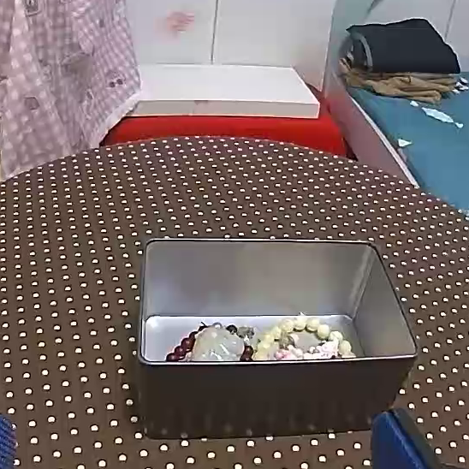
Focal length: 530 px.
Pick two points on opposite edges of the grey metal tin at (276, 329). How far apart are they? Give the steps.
Real size ≈ 11.7 cm
Opposite edges: (276, 240), (276, 435)
Size in the image = 435 − 240 = 195 px
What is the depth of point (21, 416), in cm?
29.6
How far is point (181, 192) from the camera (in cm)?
47.8
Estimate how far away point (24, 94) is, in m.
0.838
